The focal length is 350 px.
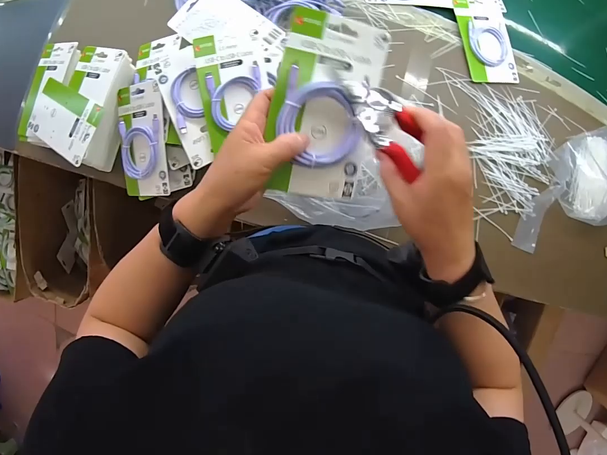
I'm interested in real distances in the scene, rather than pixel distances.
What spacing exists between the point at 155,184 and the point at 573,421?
206.2 cm

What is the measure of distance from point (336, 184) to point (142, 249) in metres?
0.199

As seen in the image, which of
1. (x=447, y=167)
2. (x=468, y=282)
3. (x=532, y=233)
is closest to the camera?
(x=447, y=167)

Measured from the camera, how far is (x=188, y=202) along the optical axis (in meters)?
0.289

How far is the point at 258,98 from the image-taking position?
293 mm

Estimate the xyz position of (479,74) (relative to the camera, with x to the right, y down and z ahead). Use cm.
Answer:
(29.6, -26.9, 49.3)

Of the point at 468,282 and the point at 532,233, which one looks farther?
the point at 532,233

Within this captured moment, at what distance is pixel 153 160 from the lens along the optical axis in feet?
1.577

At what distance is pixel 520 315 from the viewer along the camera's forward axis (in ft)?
3.360

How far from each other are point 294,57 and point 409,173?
0.490 ft

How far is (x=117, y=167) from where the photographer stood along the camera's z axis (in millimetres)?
549

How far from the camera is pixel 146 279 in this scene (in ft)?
0.944

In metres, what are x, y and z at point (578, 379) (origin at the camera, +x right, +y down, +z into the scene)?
(1.324, 0.750, 1.153)

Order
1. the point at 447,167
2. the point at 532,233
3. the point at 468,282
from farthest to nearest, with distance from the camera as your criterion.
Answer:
1. the point at 532,233
2. the point at 468,282
3. the point at 447,167

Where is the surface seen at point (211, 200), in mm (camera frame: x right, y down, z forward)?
(-79, -23, 285)

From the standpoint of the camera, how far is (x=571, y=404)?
1.179m

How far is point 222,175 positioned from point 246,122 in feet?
0.169

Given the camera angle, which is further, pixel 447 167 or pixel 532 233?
pixel 532 233

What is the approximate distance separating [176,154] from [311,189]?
0.278 meters

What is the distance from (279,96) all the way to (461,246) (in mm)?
207

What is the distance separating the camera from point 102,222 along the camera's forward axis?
83.9 cm

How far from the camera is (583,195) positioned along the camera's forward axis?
48.9 cm
